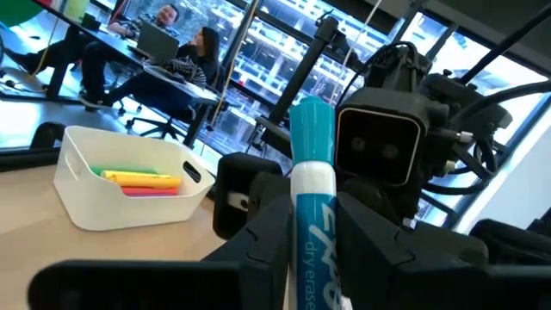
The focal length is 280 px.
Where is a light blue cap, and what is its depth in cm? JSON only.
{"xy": [312, 113], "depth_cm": 10.3}
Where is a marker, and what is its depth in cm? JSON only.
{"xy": [314, 285], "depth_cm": 8.5}
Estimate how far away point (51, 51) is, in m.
2.189
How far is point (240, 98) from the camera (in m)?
3.153
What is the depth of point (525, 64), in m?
2.754
